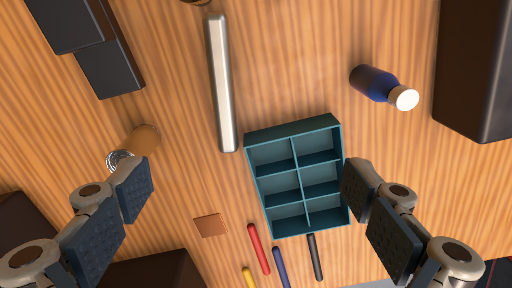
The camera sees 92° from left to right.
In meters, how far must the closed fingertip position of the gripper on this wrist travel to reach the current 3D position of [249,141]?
0.198

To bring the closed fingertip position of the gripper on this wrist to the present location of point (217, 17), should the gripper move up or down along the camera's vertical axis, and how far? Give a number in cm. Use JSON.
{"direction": "up", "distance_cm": 15.5}

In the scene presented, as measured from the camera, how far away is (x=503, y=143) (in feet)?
1.273

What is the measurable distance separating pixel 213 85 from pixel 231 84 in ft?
0.073

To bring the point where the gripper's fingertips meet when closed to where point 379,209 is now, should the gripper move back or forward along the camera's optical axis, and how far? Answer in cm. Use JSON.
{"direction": "back", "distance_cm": 3.7}

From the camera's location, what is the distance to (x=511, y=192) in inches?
17.07

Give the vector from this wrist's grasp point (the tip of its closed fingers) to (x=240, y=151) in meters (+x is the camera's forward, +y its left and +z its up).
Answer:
(0.240, 0.019, 0.005)

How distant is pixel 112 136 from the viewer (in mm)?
361

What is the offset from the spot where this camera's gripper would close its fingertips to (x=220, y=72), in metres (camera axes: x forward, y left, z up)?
(0.157, 0.038, 0.102)

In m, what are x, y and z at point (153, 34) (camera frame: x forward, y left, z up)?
(0.302, 0.125, 0.134)

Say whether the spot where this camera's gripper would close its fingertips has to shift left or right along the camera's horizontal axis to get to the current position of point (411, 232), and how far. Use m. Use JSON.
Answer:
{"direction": "right", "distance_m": 0.060}

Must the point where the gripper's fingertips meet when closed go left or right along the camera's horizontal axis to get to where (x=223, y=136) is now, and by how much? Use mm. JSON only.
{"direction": "left", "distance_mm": 39}

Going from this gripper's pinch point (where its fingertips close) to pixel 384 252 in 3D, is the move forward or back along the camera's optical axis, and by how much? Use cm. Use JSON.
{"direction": "back", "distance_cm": 4.1}

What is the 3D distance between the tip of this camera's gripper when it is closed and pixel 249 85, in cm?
21.7

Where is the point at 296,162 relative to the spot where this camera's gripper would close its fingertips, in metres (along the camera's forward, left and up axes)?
(0.213, -0.062, -0.010)

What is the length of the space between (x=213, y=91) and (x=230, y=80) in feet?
0.083

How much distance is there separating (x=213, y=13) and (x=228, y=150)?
0.169 m

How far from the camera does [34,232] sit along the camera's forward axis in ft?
1.298

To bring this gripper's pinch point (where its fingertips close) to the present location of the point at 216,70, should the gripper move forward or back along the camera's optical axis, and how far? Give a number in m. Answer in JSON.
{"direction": "forward", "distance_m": 0.156}

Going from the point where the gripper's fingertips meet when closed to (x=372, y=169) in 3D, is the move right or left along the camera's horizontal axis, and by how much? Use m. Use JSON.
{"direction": "right", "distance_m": 0.064}
